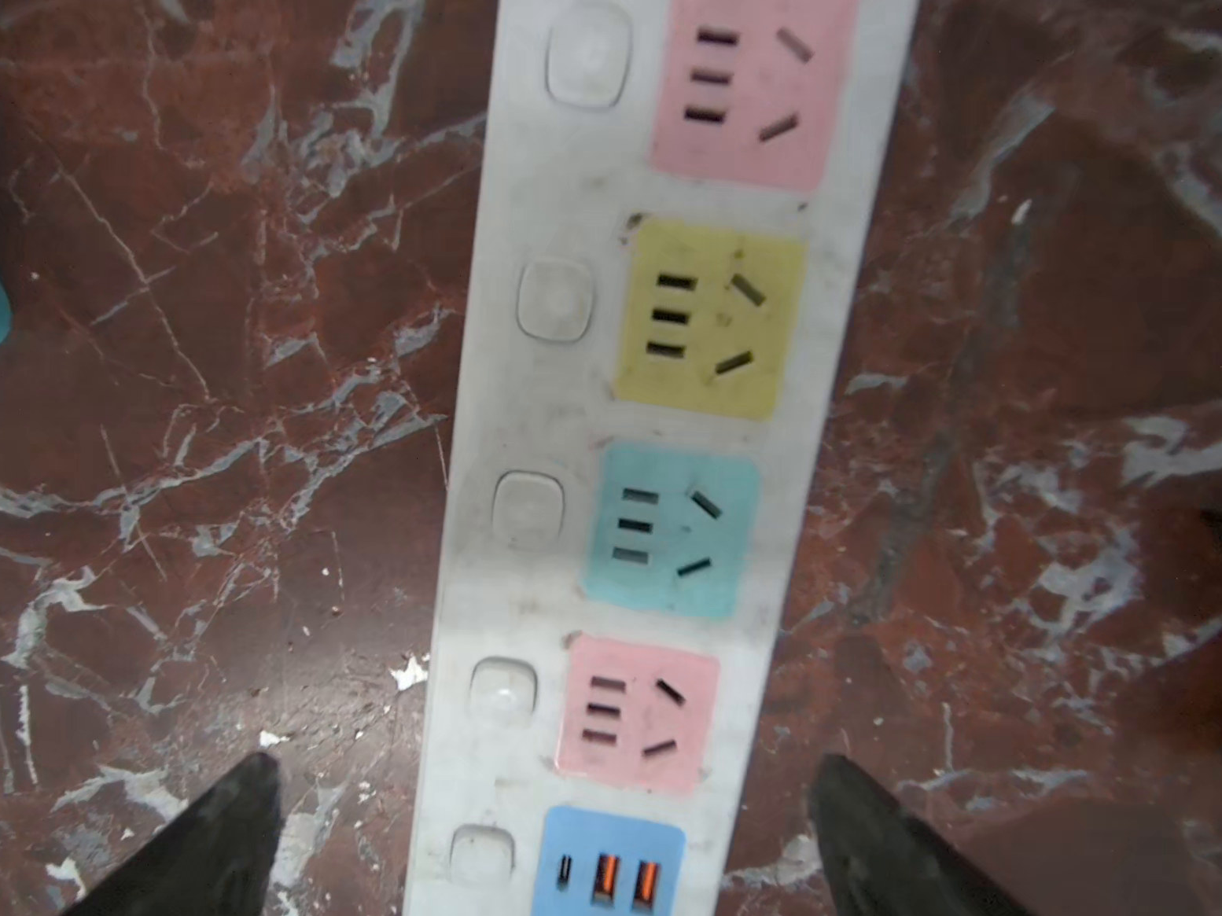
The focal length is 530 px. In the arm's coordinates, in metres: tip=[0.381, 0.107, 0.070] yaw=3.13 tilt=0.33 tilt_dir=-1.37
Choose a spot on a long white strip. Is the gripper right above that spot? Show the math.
Long white strip: at (539, 424)
Where the gripper would land: (541, 685)
Gap right in the picture ≈ -0.001 m
Gap up in the picture ≈ 0.057 m
Picture right, in the arm's axes = (cos(yaw), sin(yaw)) = (cos(3.13), sin(3.13)) = (-1.000, 0.012)
Picture up, in the arm's axes = (-sin(yaw), cos(yaw)) = (-0.012, -1.000)
Move = gap right * picture right + gap up * picture up = -0.001 * (-1.000, 0.012) + 0.057 * (-0.012, -1.000) = (0.000, -0.057) m
Goal = tip + move = (0.381, 0.107) + (0.000, -0.057) = (0.381, 0.050) m
Length of the move = sqrt(0.000^2 + (-0.057)^2) = 0.057 m
Lined up (within 0.02 m)? 0.057 >= 0.02, so no
